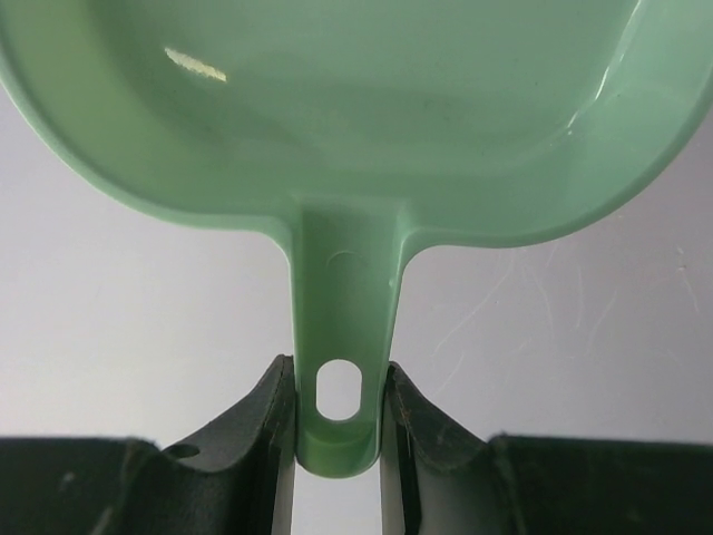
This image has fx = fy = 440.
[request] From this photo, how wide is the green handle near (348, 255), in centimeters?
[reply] approx. 2.3 cm
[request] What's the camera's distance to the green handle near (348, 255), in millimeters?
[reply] approx. 98 mm
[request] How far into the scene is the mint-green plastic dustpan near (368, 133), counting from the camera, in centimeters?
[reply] approx. 9.3 cm
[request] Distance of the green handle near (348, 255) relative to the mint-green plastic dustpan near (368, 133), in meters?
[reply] approx. 0.027 m
